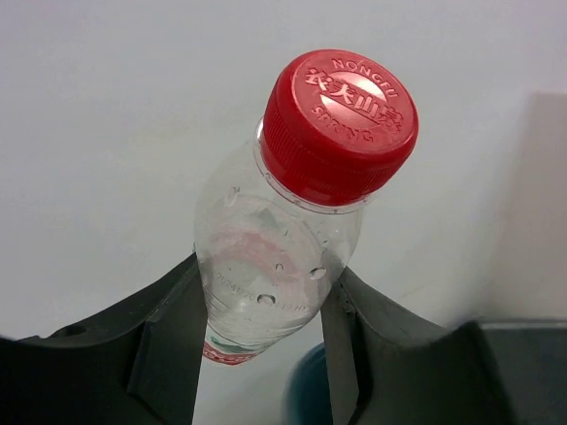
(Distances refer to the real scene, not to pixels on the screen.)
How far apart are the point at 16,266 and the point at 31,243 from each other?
29mm

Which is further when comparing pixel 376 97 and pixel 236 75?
pixel 236 75

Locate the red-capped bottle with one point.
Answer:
(290, 222)

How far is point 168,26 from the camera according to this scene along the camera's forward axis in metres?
0.388

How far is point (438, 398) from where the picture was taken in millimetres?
46

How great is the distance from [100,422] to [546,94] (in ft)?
3.126

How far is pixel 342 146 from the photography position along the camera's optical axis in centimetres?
7.3

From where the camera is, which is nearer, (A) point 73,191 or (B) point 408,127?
(B) point 408,127

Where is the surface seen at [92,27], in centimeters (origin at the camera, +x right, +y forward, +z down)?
(-18.0, 35.5, -17.5)

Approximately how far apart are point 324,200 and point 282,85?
2.6 centimetres

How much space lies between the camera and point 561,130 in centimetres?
76.6

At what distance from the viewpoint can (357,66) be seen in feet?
0.282

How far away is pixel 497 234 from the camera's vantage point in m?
0.915

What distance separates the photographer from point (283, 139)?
7.8cm

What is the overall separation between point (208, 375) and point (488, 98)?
2.265ft

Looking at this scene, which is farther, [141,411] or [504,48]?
[504,48]

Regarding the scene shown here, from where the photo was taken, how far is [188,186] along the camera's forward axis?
0.464 metres

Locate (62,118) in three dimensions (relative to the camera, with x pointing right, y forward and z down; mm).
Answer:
(-217, 369, -92)
